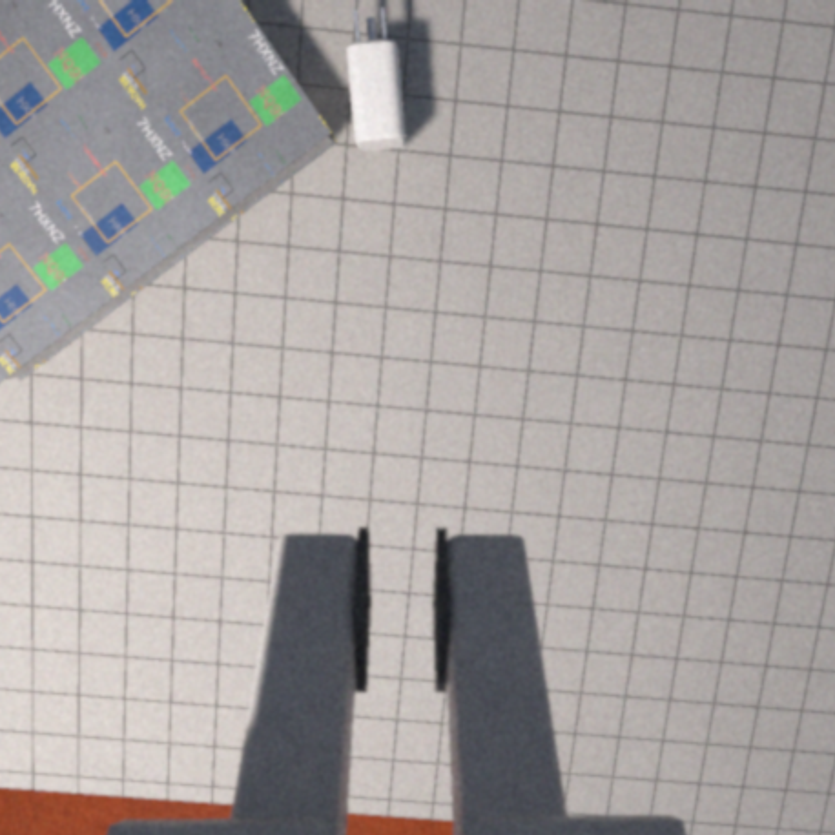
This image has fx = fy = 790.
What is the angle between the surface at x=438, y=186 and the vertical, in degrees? 90
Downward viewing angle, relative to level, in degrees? 80
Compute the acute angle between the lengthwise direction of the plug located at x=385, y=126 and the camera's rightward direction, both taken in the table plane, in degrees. 85
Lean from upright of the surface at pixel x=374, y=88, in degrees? 90
